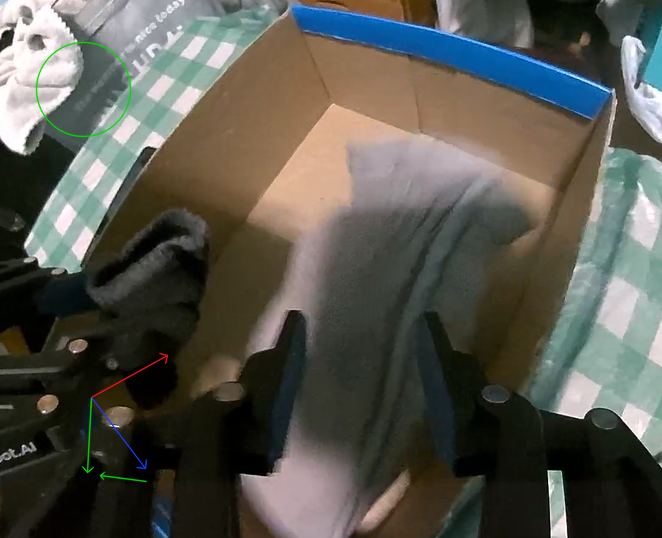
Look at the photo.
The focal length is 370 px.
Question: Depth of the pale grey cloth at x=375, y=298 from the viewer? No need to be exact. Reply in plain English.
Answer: The pale grey cloth at x=375, y=298 sits about 0.26 metres away.

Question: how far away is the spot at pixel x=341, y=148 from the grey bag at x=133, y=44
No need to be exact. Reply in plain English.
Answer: It comes to 0.39 metres.

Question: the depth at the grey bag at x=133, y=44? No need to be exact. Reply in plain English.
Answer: 0.41 metres.

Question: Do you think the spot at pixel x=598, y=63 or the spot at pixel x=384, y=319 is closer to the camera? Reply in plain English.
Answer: The spot at pixel x=384, y=319 sits closer.

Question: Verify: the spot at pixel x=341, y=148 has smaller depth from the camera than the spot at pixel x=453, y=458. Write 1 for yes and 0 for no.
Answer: 0

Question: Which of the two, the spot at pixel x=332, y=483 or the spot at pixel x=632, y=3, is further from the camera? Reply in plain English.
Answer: The spot at pixel x=632, y=3 is further away.

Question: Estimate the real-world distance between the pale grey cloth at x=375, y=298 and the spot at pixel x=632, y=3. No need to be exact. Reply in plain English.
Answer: That's roughly 0.52 metres.

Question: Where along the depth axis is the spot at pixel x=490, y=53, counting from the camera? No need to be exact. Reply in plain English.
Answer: 0.16 metres.

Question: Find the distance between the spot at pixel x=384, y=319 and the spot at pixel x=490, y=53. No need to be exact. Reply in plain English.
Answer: That's roughly 0.18 metres.

